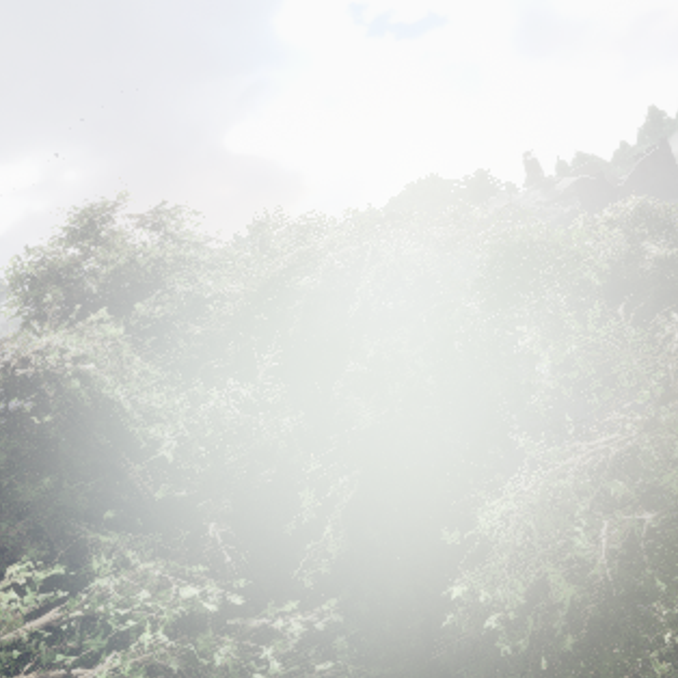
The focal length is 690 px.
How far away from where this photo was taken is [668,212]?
17.3m

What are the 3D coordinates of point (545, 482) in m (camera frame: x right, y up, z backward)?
(0.62, -0.40, -2.10)

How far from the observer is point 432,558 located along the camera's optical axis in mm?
5046

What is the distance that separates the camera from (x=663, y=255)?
618 inches

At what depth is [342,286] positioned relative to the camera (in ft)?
20.6

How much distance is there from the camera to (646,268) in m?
16.0

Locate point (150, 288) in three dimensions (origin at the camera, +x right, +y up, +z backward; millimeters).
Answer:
(-2137, 677, -8270)

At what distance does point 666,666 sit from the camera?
5.13m

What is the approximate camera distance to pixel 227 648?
124 inches

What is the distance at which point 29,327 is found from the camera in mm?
8317

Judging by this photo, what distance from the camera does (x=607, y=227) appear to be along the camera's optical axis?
55.2 feet
